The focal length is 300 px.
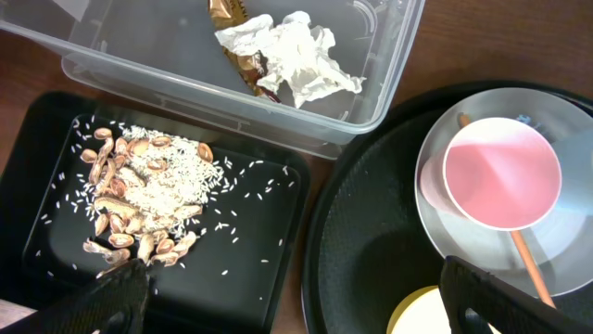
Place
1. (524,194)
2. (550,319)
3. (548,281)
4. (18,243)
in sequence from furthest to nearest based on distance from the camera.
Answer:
1. (18,243)
2. (548,281)
3. (524,194)
4. (550,319)

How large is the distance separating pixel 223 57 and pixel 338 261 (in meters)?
0.239

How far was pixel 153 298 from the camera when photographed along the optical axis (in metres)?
0.285

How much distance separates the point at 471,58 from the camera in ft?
1.031

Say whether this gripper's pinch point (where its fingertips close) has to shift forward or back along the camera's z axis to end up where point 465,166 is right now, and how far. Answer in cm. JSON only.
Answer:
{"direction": "forward", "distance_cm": 12.7}

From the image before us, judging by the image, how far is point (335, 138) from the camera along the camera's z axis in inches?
10.80

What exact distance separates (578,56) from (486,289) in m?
0.371

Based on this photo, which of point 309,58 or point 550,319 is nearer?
point 550,319

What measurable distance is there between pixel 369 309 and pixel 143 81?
28.9cm

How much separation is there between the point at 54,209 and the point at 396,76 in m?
0.344

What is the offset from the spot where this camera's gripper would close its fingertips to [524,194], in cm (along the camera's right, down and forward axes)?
(16.1, -1.5, 11.5)

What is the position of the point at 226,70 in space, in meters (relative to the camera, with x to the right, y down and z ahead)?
(-0.075, -0.103, 0.317)

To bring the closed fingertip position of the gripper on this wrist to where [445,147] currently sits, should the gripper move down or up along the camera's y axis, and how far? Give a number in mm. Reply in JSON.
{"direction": "up", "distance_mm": 48}

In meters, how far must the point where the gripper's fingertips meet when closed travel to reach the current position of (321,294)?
0.205

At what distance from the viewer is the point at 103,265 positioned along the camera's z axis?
0.954 ft

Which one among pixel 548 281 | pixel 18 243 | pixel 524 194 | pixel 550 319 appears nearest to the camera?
pixel 550 319

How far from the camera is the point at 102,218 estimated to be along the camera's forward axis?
297 mm

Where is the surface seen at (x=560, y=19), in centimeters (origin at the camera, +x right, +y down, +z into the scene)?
(27.9, -15.7, 31.7)

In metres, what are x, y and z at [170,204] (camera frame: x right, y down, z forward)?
(-0.125, 0.036, 0.297)

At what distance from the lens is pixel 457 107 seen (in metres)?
0.282

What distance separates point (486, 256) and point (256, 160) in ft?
0.780

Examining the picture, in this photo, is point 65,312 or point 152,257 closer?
point 65,312

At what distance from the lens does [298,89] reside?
0.874 ft

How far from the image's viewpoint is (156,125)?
307 millimetres

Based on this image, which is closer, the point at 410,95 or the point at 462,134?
the point at 462,134

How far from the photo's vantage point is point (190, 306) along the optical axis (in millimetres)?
283

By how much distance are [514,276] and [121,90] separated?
42.4 cm
